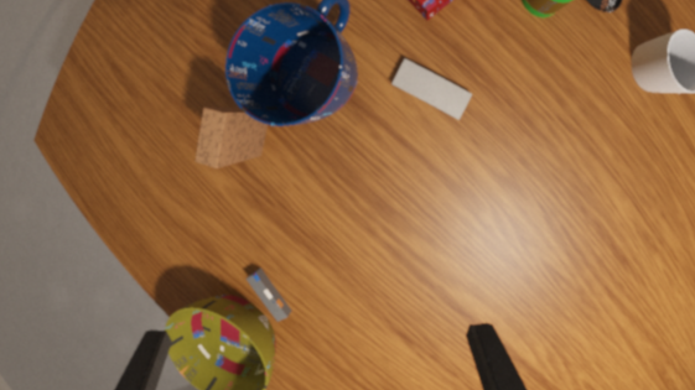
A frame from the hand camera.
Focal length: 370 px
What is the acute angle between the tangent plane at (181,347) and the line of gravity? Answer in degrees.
11 deg
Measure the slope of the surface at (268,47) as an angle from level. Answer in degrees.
86 deg
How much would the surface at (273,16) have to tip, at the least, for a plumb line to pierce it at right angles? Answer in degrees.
89 deg
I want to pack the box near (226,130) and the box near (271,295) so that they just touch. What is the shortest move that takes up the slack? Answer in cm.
13.4 cm
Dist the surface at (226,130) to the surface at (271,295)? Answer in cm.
20.7 cm
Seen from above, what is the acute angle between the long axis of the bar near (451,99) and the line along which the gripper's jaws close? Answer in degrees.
29 deg
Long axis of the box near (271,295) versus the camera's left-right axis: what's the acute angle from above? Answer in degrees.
56 deg
